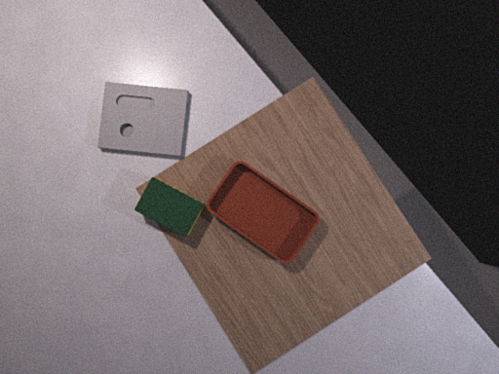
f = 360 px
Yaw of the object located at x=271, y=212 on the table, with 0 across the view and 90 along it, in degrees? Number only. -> 35
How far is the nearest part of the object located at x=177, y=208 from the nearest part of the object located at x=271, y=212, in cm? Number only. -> 0.6
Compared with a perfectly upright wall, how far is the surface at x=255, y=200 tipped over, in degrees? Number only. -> 90
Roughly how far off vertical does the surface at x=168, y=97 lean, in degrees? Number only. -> 90
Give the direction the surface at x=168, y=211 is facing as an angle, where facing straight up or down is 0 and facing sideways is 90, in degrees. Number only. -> 0
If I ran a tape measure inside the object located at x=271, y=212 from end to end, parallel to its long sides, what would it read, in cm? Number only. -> 18.8
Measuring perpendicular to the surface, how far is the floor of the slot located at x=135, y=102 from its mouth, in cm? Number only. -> 0.6
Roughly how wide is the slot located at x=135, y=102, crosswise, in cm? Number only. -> 2.5
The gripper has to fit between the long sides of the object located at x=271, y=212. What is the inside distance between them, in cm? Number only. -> 10.7
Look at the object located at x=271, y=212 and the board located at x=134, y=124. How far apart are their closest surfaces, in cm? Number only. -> 9.5
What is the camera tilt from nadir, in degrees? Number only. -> 2
